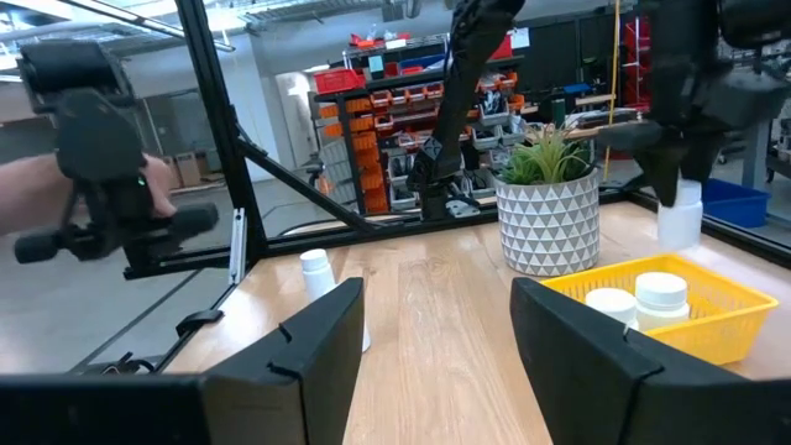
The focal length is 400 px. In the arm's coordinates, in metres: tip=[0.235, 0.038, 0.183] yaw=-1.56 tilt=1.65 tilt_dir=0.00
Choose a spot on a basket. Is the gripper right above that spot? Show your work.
Basket: at (729, 308)
Going straight down, the gripper lands: below the image
Error right in the image ≈ 0.246 m
Error up in the image ≈ 0.207 m
Image right, in the arm's axes = (cos(yaw), sin(yaw)) = (cos(-1.56), sin(-1.56)) = (0.011, -1.000)
Image up, in the arm's axes = (-sin(yaw), cos(yaw)) = (1.000, 0.011)
Move = error right · image right + error up · image up = 0.246 · (0.011, -1.000) + 0.207 · (1.000, 0.011) = (0.210, -0.244) m
Target = tip + move = (0.235, 0.038) + (0.210, -0.244) = (0.445, -0.206) m
Length of the move = √(0.210² + (-0.244)²) = 0.322 m
Lined up (within 0.02 m)? 0.322 ≥ 0.02, so no
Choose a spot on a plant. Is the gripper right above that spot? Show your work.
Plant: at (548, 162)
Going straight down, the gripper lands: below the image
Error right in the image ≈ 0.168 m
Error up in the image ≈ 0.404 m
Image right, in the arm's axes = (cos(yaw), sin(yaw)) = (cos(-1.56), sin(-1.56)) = (0.011, -1.000)
Image up, in the arm's axes = (-sin(yaw), cos(yaw)) = (1.000, 0.011)
Move = error right · image right + error up · image up = 0.168 · (0.011, -1.000) + 0.404 · (1.000, 0.011) = (0.406, -0.164) m
Target = tip + move = (0.235, 0.038) + (0.406, -0.164) = (0.641, -0.126) m
Length of the move = √(0.406² + (-0.164)²) = 0.438 m
Lined up (within 0.02 m)? 0.438 ≥ 0.02, so no
